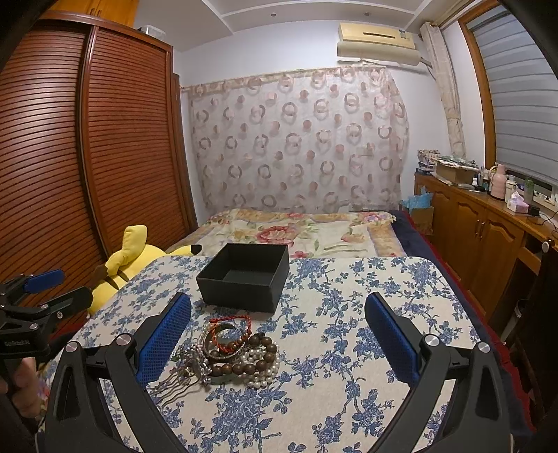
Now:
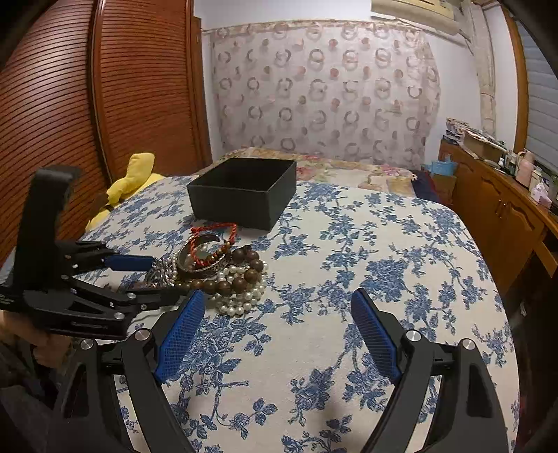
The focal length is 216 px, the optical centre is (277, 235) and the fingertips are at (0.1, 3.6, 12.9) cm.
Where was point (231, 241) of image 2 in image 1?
[248, 331]
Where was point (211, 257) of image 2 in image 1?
[233, 345]
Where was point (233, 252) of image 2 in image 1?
[250, 338]
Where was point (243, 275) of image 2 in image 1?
[262, 357]
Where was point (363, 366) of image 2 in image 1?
[362, 408]
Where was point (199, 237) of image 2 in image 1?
[217, 327]
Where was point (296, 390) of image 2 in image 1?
[317, 432]
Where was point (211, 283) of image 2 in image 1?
[239, 366]
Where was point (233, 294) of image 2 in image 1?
[256, 372]
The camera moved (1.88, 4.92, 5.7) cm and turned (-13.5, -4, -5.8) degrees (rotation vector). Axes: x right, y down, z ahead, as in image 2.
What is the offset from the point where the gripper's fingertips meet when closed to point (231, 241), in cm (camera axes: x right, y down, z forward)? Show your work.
Match in image 1: (248, 331)
Lens distortion: too large to triangulate
Depth by eye ≈ 23.3 cm
Right of the camera ≈ -5.2 cm
Down from the camera ≈ 0.6 cm
From the fingertips = (right, down, depth) - fingertips = (-5.2, 0.6, 23.3) - (0.1, 3.6, 12.9) = (-5.3, -3.0, 10.4) cm
Would closing now pinch that exact spot? no
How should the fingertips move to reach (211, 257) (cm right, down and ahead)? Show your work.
Match in image 1: (233, 345)
Lens distortion: too large to triangulate
Depth by eye ≈ 20.6 cm
Right of the camera ≈ -6.6 cm
Down from the camera ≈ 2.2 cm
From the fingertips = (right, down, depth) - fingertips = (-6.6, 2.2, 20.6) - (0.1, 3.6, 12.9) = (-6.7, -1.4, 7.7) cm
Would closing now pinch that exact spot? no
